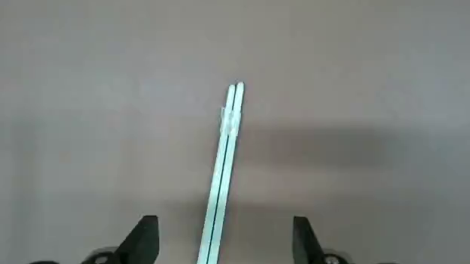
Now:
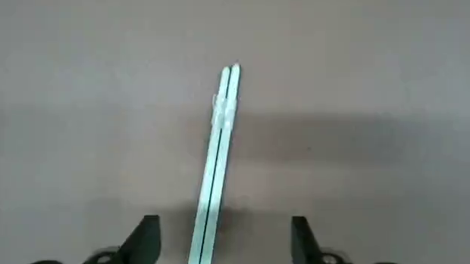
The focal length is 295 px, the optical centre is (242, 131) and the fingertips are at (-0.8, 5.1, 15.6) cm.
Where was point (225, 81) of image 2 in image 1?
[231, 96]
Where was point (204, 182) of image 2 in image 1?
[213, 181]
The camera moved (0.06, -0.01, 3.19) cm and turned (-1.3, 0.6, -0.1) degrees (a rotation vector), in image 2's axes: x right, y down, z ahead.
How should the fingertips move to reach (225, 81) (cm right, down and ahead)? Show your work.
Same point in image 1: (231, 96)
Lens distortion: small
Corrected for the turn = (231, 96) rotated by (1.3, -0.6, 0.1) degrees = (228, 89)
Shift in y = 89 - 81 = 8 px, too small to triangulate
Depth by eye ~ 18.7 cm
Right of the camera = (x - centre x) * depth / focal length = (225 - 242) * 18.7 / 295 = -1.1 cm
Down from the camera = (y - centre y) * depth / focal length = (81 - 131) * 18.7 / 295 = -3.2 cm
From the fingertips = (right, down, depth) - fingertips = (-1.1, -3.2, 18.7) - (-0.8, 5.1, 15.6) = (-0.3, -8.3, 3.1) cm
Is that point where the fingertips would close? no
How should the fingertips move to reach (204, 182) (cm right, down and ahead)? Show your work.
Same point in image 1: (213, 181)
Lens distortion: small
Corrected for the turn = (213, 181) rotated by (1.3, -0.6, 0.1) degrees = (210, 174)
Shift in y = 174 - 182 = -8 px, too small to triangulate
Depth by eye ~ 19.0 cm
Right of the camera = (x - centre x) * depth / focal length = (204 - 242) * 19.0 / 295 = -2.4 cm
Down from the camera = (y - centre y) * depth / focal length = (182 - 131) * 19.0 / 295 = 3.3 cm
From the fingertips = (right, down, depth) - fingertips = (-2.4, 3.3, 19.0) - (-0.8, 5.1, 15.6) = (-1.6, -1.8, 3.4) cm
Is that point where the fingertips would close? no
